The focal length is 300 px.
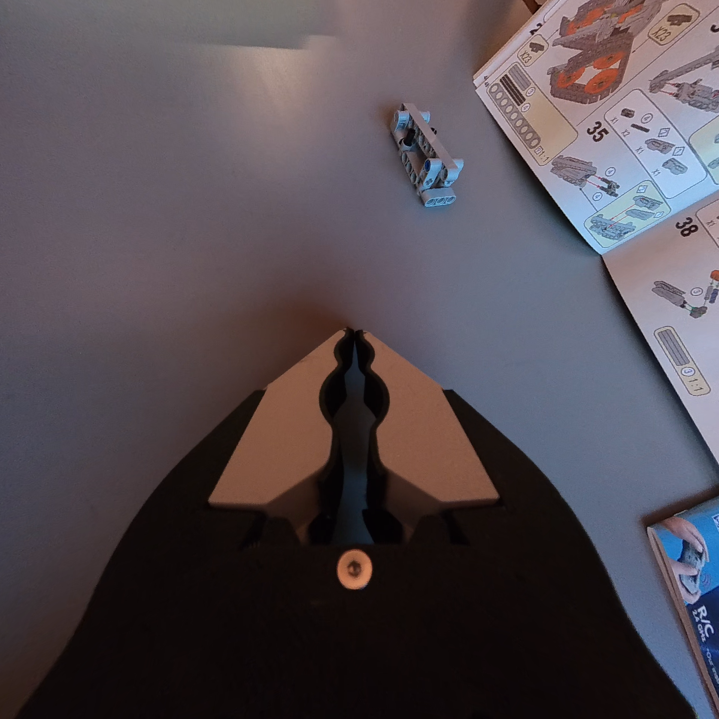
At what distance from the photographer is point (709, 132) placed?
0.167 m

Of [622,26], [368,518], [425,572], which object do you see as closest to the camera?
[425,572]

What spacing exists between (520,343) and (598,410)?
0.205ft

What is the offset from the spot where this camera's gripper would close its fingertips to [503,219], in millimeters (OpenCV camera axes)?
(103, -85, 59)

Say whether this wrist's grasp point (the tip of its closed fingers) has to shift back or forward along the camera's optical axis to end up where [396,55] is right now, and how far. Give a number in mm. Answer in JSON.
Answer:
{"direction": "forward", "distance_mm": 81}

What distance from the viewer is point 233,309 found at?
0.476 feet

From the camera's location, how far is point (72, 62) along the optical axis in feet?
0.526

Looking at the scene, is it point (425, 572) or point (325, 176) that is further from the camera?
point (325, 176)

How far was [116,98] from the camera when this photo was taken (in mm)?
161

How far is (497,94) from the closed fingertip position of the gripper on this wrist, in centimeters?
24.0

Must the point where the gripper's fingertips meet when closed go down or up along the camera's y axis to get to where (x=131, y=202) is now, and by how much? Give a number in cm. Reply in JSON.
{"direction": "up", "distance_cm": 6.3}

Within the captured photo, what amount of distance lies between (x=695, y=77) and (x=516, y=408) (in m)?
0.208

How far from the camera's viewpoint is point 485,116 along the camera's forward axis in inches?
9.49

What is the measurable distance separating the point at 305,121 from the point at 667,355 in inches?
10.96

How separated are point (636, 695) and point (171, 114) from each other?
0.260m

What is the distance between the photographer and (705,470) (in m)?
0.192

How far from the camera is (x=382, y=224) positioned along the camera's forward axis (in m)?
0.183

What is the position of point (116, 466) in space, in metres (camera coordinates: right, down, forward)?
(-0.094, 0.041, 0.116)

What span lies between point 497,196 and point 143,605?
267 mm

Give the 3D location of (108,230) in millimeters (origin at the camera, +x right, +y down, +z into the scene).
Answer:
(-117, -60, 141)

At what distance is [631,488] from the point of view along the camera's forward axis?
0.571 ft

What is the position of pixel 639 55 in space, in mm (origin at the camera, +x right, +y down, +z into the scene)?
(169, -184, 183)

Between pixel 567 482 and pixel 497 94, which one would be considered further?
pixel 497 94

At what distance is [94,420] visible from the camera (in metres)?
0.118

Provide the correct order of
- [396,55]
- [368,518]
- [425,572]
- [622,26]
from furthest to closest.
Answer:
[396,55] > [622,26] > [368,518] > [425,572]

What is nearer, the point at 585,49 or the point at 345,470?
the point at 345,470

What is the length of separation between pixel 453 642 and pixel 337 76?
0.292 m
